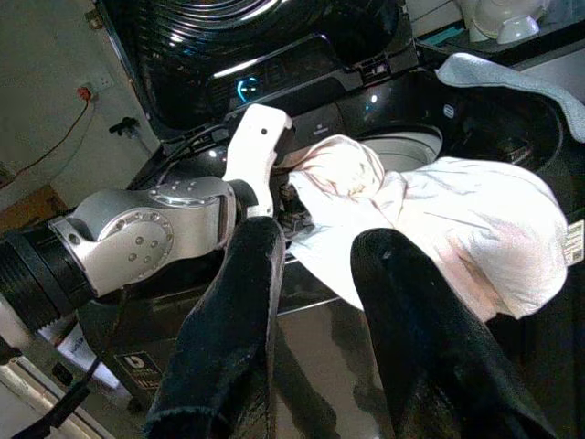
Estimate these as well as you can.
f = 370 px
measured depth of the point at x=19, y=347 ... 20 centimetres
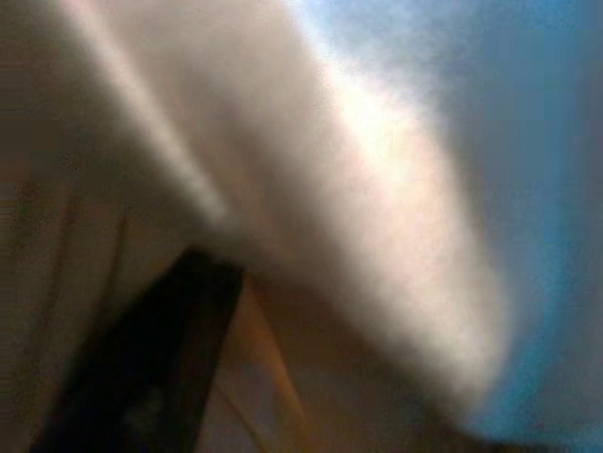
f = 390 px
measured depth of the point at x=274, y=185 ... 6 centimetres
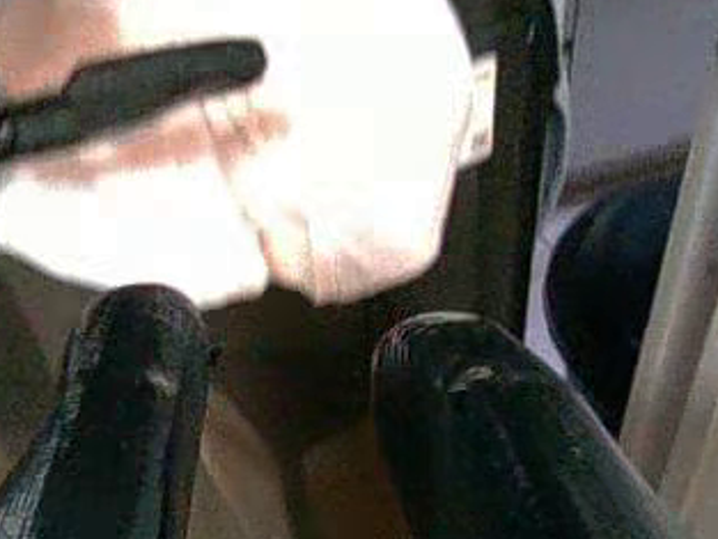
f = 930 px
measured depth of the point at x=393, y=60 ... 33 centimetres
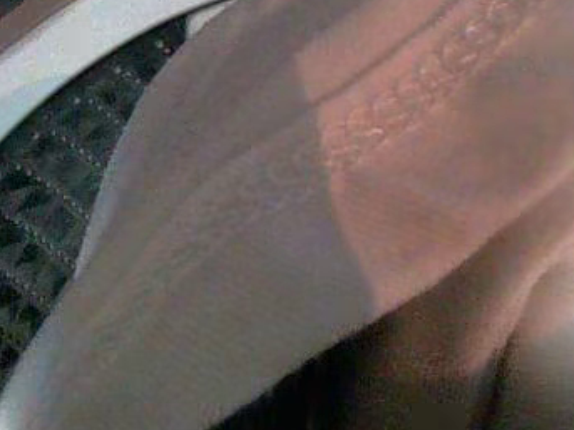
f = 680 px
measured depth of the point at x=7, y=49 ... 37 centimetres
